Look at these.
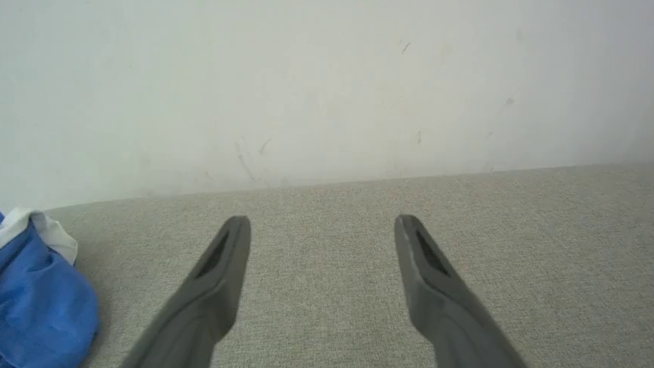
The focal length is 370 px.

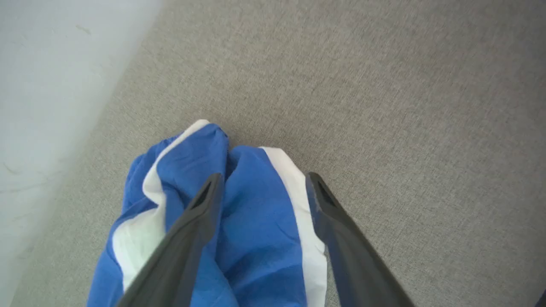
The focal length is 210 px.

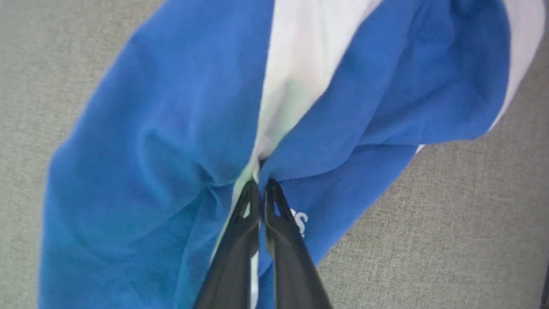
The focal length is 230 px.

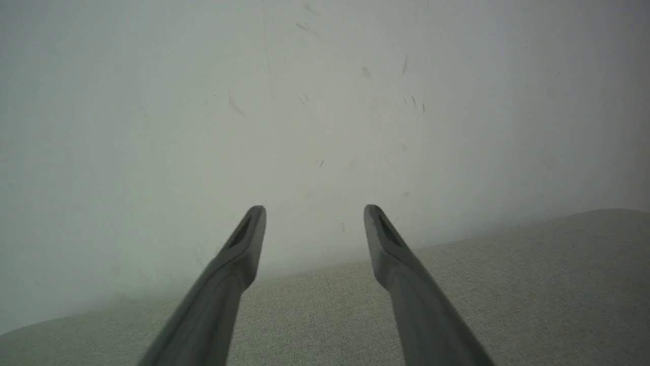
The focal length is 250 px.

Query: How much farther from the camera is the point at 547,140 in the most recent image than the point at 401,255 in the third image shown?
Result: 14.6 inches
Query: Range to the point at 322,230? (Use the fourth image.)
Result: Approximately 18.2 inches
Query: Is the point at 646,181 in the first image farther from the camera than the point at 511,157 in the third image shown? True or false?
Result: True
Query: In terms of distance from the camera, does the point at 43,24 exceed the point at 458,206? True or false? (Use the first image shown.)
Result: True
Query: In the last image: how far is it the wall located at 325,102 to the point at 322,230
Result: Approximately 9.0 inches
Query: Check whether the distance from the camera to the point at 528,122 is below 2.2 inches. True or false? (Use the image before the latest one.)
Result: False
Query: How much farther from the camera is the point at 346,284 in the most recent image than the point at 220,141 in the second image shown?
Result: 5.1 inches
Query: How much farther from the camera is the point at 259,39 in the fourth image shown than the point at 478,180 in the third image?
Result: 7.8 inches
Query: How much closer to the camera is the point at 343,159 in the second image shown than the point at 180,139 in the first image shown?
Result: 13.7 inches
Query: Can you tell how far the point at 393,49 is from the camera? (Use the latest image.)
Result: Approximately 14.7 inches
